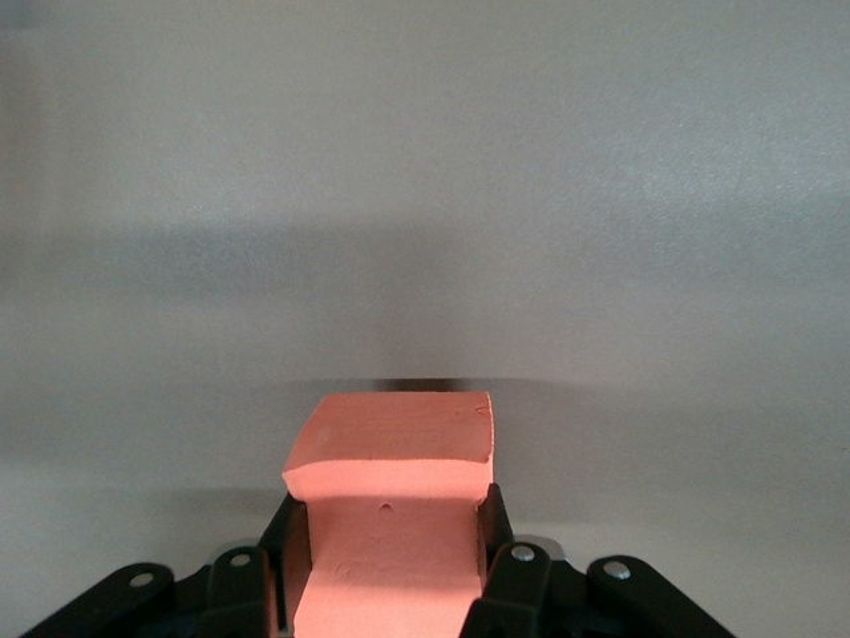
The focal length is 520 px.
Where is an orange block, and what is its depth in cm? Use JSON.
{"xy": [391, 468], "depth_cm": 13.8}
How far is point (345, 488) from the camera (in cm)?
13.9
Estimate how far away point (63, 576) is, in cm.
25.8
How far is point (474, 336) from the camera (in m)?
0.213
